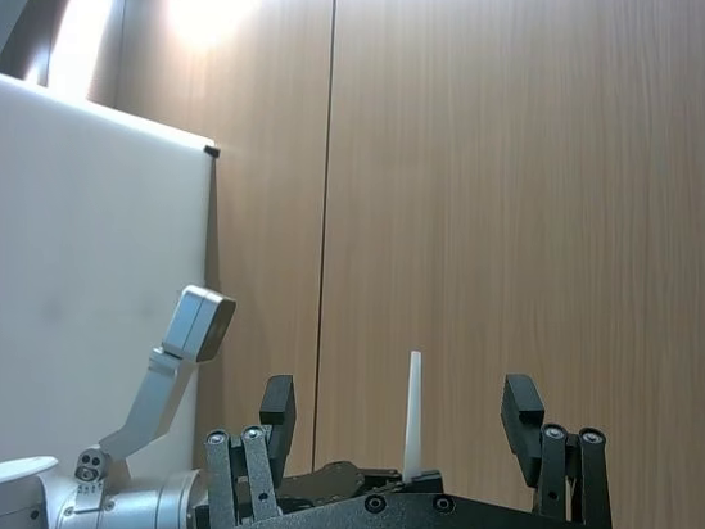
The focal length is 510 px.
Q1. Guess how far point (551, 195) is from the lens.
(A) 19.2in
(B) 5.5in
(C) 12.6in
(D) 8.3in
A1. (A) 19.2in

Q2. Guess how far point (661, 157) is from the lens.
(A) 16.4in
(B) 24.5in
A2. (A) 16.4in

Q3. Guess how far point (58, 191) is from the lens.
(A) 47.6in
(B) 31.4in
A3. (B) 31.4in

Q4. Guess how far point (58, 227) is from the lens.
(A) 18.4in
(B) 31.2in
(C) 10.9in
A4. (B) 31.2in

